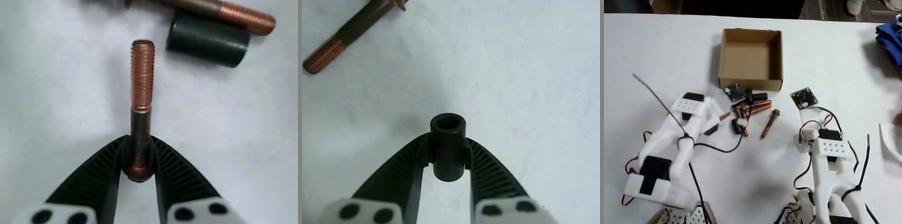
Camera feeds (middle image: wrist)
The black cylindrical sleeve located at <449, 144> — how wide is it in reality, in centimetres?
Approximately 2.2 cm.

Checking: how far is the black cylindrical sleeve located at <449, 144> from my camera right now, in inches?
The depth is 4.5 in.

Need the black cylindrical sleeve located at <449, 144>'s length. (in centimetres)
4.2 cm.

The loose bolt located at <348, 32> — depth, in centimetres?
Looks like 12.3 cm.

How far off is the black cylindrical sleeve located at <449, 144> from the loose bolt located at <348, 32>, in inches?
They're about 3.4 in apart.

